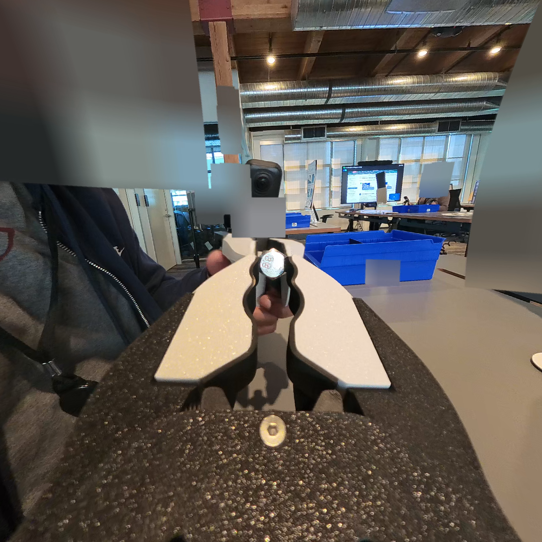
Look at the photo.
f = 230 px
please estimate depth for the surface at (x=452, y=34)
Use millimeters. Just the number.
2618
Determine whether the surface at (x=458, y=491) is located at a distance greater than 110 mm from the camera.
No
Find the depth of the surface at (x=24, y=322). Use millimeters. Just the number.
195
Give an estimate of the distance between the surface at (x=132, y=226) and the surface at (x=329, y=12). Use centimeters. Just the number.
295.9
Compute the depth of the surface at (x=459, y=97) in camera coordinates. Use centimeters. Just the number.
454.5
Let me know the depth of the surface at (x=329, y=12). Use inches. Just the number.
80.2
